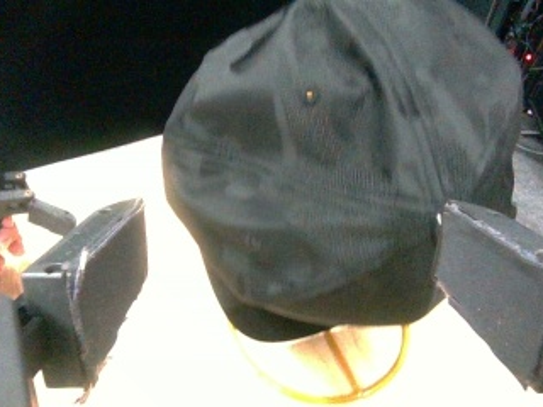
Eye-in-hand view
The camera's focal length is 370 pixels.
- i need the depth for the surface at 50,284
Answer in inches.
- roughly 2.4 in
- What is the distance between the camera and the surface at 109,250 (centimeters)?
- roughly 7.4 cm
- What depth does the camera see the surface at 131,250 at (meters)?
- roughly 0.085 m
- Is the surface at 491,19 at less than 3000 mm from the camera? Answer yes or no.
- yes
